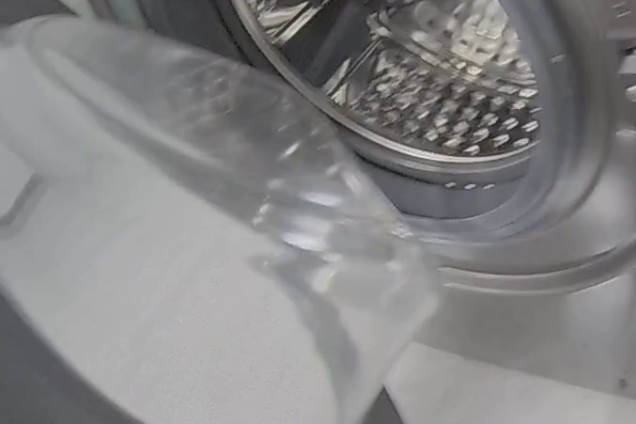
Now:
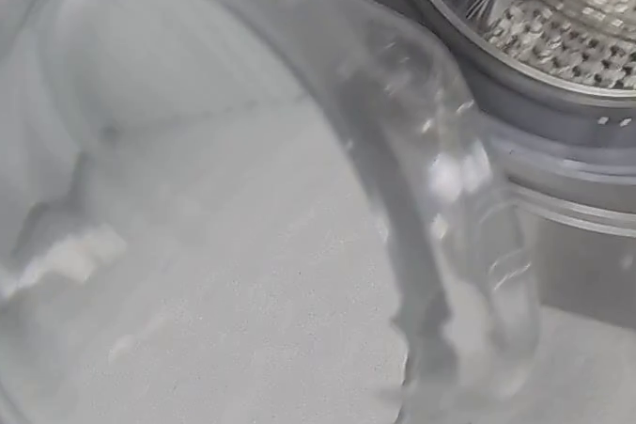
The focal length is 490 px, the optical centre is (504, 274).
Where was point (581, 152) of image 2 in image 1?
[421, 221]
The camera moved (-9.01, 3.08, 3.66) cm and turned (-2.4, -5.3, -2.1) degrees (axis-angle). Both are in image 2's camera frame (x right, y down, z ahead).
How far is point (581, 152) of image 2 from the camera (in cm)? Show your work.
Same point in image 1: (421, 221)
Lens distortion: small
Without the rotation = (421, 221) rotated by (2.4, 5.3, 2.1) degrees = (469, 199)
Shift in x = 469 − 581 = -112 px
Pixels from centre = 469 − 504 = -35 px
Depth = (focal length × move right − pixels from centre × move ahead) / shift = (490 × (-9.01) − (-35) × 3.66) / (-112) = (-4414.9 − (-128.1)) / (-112) = -4286.8 / (-112) = 38.3 cm
